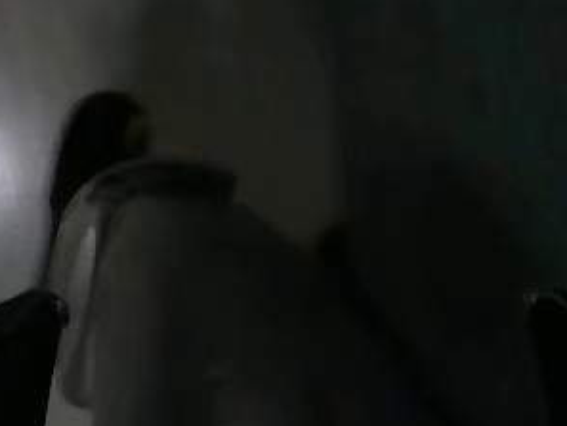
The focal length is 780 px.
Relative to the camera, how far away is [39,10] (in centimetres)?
56.2

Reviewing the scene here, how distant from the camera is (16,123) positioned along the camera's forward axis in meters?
0.57

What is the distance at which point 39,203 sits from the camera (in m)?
0.58

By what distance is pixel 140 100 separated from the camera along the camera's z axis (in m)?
0.58

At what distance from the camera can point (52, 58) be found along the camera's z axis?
1.865 feet

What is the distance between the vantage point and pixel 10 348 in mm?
90

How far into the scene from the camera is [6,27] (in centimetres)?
55.8

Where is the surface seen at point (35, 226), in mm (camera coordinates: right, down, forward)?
(-188, 10, 577)

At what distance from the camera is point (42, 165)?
0.57 metres

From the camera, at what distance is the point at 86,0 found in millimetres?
567
